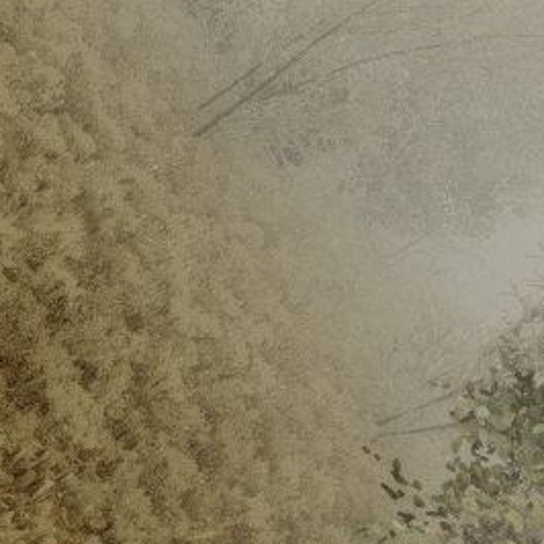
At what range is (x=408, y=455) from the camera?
16.0 metres

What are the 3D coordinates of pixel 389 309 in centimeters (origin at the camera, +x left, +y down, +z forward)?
(-395, 135, 2397)

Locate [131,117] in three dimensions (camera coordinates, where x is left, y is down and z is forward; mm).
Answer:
(2543, -2734, 11373)

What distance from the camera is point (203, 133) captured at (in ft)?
49.3

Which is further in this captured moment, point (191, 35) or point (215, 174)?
point (191, 35)

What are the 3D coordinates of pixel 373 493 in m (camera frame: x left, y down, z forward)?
(-1.77, 4.11, 12.45)

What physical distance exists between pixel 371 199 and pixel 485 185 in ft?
17.8

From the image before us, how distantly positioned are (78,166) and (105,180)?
2.30 ft

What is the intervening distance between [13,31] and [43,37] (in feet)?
1.96

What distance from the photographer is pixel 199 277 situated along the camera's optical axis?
10439 millimetres

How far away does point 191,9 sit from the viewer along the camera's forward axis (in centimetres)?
1955

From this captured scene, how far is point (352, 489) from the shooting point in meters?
11.3

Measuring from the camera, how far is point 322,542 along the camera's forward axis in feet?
30.5

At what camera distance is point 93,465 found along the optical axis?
19.3 feet

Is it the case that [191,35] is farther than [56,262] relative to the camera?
Yes

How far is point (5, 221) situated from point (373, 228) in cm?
2495

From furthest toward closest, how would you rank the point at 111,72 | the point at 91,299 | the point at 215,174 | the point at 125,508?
the point at 215,174 > the point at 111,72 > the point at 91,299 > the point at 125,508

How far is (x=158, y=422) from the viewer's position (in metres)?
7.28

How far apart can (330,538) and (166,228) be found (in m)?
5.10

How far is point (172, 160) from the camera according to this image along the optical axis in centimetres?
1215

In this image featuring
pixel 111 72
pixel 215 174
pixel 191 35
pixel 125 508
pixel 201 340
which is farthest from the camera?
pixel 191 35

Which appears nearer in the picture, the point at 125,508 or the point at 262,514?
the point at 125,508
